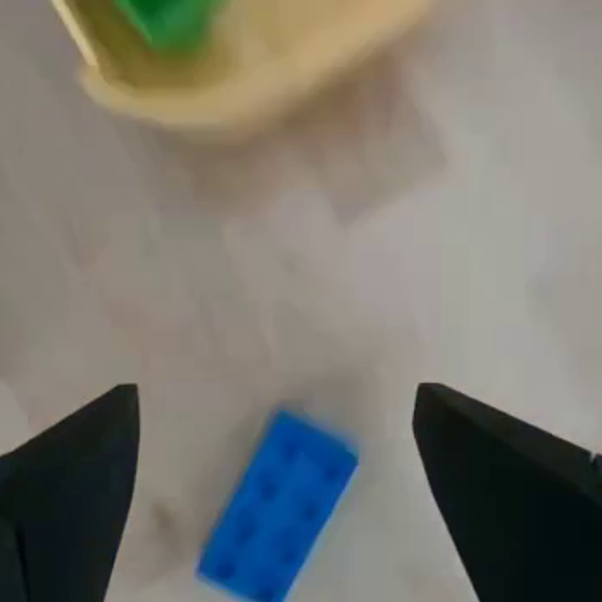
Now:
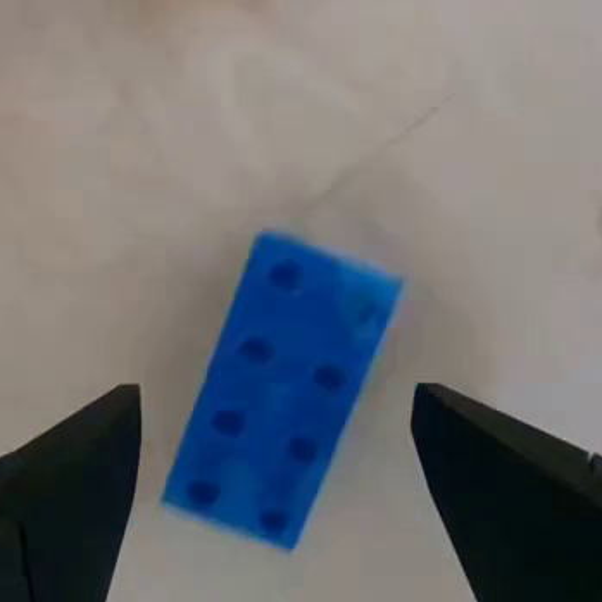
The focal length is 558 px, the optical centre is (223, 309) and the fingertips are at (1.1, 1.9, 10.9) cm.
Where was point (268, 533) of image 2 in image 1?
[261, 601]
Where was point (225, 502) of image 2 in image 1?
[237, 577]
